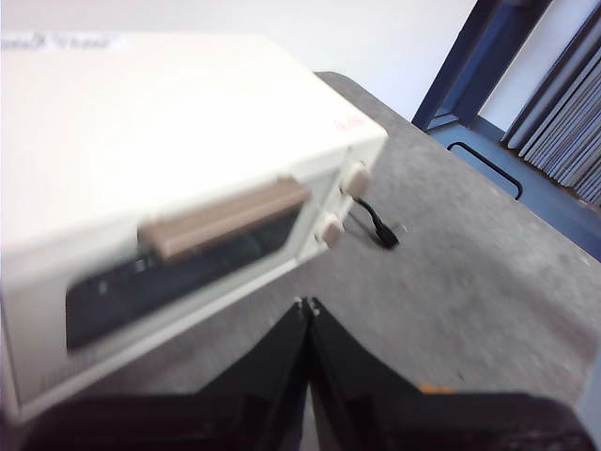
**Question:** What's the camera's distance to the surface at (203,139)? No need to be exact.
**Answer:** 32 cm

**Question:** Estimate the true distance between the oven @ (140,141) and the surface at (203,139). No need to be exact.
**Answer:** 5 cm

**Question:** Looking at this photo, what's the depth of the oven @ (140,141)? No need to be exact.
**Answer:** 29 cm

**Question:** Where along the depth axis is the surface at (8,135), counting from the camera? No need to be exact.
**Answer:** 26 cm

